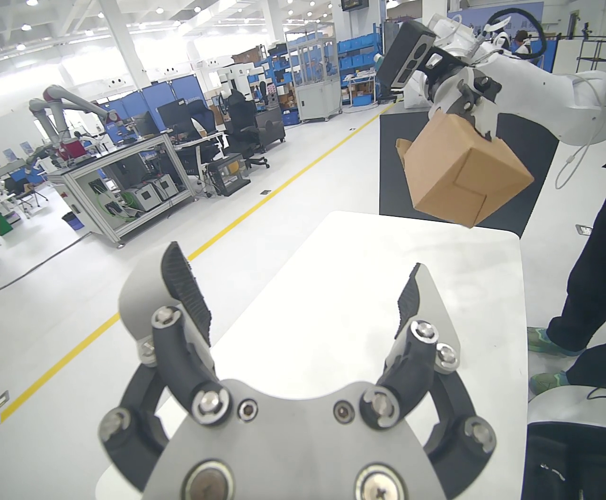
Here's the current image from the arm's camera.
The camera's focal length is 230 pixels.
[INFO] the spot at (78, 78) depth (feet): 15.6
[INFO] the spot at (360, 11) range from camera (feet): 16.7
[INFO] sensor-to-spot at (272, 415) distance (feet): 0.2
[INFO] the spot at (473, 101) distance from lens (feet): 0.8
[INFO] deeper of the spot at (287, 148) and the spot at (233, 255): spot at (287, 148)
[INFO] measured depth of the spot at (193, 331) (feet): 0.3
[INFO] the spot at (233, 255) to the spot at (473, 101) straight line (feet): 6.3
